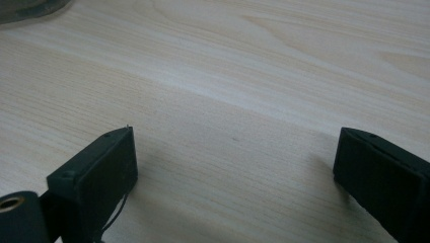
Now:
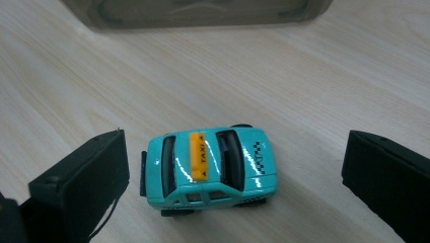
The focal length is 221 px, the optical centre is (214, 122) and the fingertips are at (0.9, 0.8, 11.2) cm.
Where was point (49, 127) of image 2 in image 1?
out of view
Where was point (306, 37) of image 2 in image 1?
[48, 32]
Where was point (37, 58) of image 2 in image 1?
out of view
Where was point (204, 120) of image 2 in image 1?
out of view
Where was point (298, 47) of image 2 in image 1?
[36, 43]
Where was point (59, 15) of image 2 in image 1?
out of view
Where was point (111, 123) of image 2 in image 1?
out of view
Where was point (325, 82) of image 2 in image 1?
[55, 74]
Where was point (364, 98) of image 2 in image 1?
[94, 82]
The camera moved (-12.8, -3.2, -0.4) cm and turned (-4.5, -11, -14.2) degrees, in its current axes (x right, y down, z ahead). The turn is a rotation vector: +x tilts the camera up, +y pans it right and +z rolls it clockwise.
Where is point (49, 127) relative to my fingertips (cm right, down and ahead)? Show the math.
Same point in image 1: out of view, so can't triangulate
Depth by eye ≈ 14.4 cm
Right of the camera ≈ -10.9 cm
Down from the camera ≈ 0.3 cm
Offset = (right, down, depth) - fingertips = (-10.9, 0.3, 14.4) - (0.9, 0.8, 11.2) = (-11.8, -0.5, 3.2) cm
Between the fingers? no
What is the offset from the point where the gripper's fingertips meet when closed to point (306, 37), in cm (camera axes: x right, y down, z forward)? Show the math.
Same point in image 1: (48, 32)
Lens distortion: small
Corrected for the turn = (48, 32) rotated by (4.5, 11, 14.2) degrees = (127, -9)
Parallax in x = 127 - 306 = -179 px
Pixels from centre = 127 - 214 = -87 px
Depth = (focal length · move right - pixels from centre · move ahead) / parallax = (221 · (-12.8) - (-87) · (-0.4)) / (-179) = (-2828.8 - 34.8) / (-179) = -2863.6 / (-179) = 16.0 cm
Right of the camera = (x - centre x) · depth / focal length = (306 - 214) · 16.0 / 221 = 6.7 cm
Down from the camera = (y - centre y) · depth / focal length = (37 - 122) · 16.0 / 221 = -6.2 cm
Offset = (right, down, depth) - fingertips = (6.7, -6.2, 16.0) - (0.9, 0.8, 11.2) = (5.8, -7.0, 4.8) cm
Between the fingers? no
